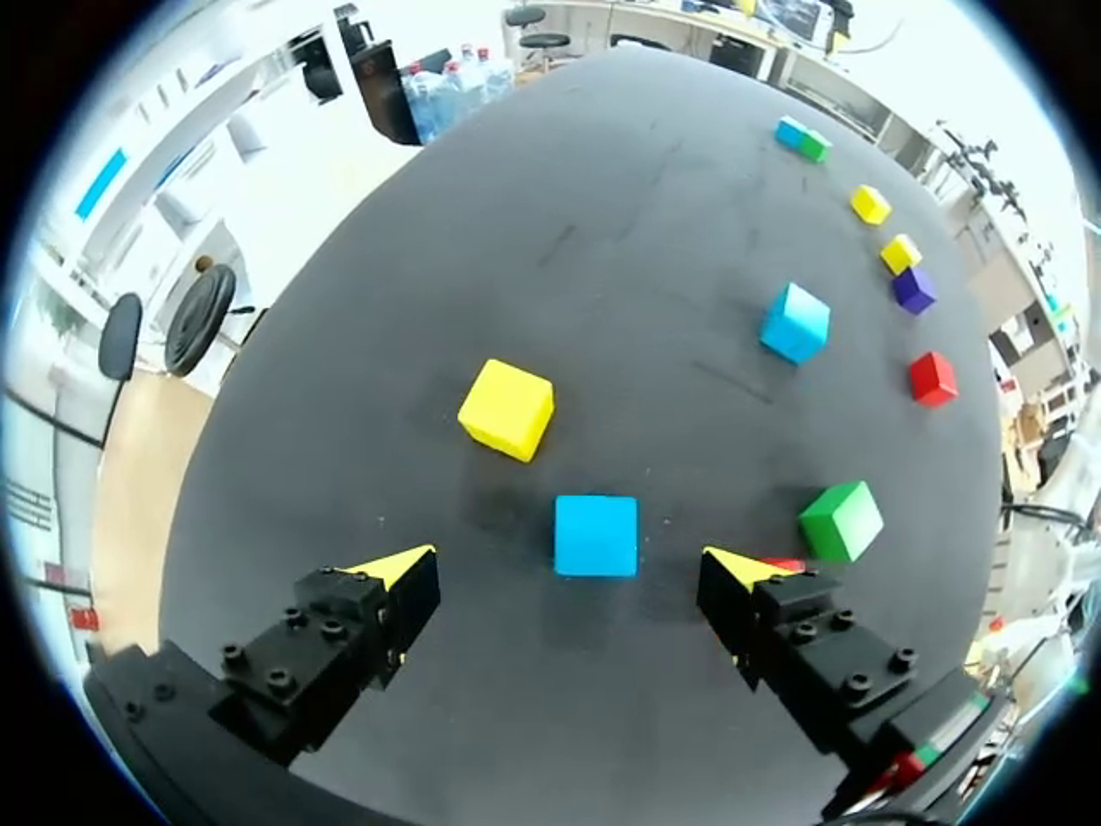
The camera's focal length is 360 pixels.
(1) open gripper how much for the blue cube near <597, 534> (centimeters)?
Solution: 3.1 centimetres
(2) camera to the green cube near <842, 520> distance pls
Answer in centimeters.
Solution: 12.8 centimetres
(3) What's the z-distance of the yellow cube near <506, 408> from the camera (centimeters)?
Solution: 14.3 centimetres
